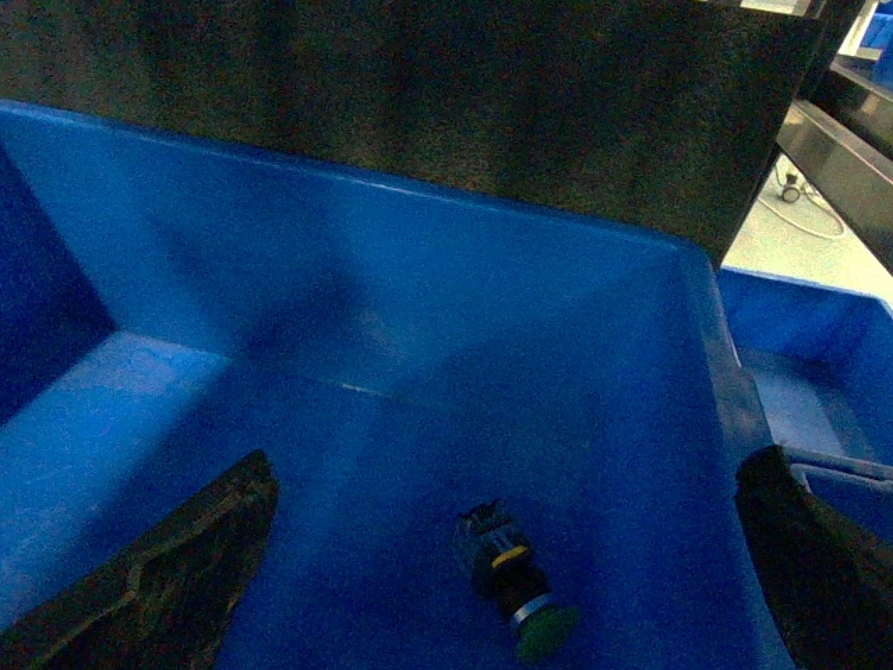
Teleop check — nudging the hand 5 centimetres forward, would it still be short of the green button seen at [515, 584]? Yes or no?
=> Yes.
If you want to line up with the green button seen at [515, 584], is it a left or a right move?
=> Right.
In the tool frame, where vertically is the green button seen at [515, 584] compared with the gripper's line of pointing in centimeters? Don't use digits.
=> Down: eighteen centimetres.
